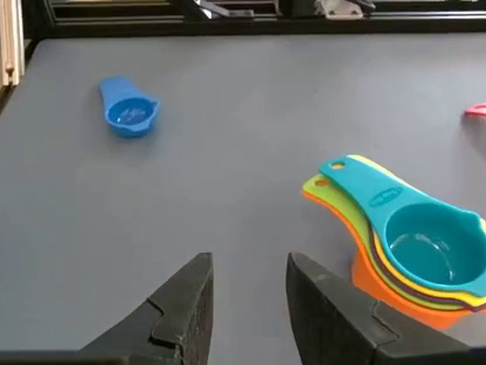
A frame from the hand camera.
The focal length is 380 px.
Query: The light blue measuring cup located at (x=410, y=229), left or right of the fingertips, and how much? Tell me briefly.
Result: Best guess: 12.5 centimetres right.
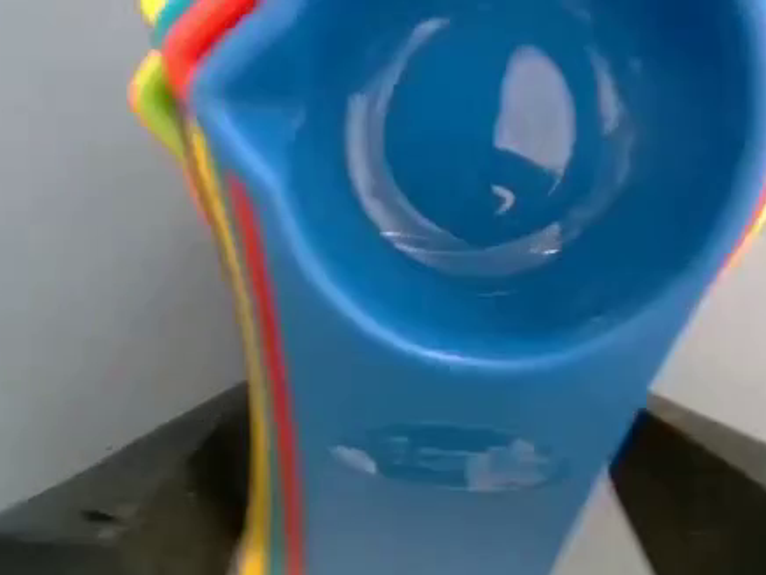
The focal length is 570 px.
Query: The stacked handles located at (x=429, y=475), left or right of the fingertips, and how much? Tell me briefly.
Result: Best guess: 0.5 centimetres left.
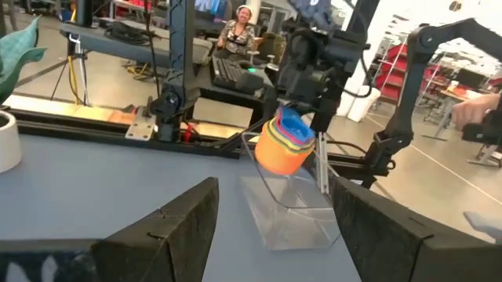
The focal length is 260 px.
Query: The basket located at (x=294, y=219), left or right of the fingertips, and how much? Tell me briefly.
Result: Best guess: 4.6 centimetres right.
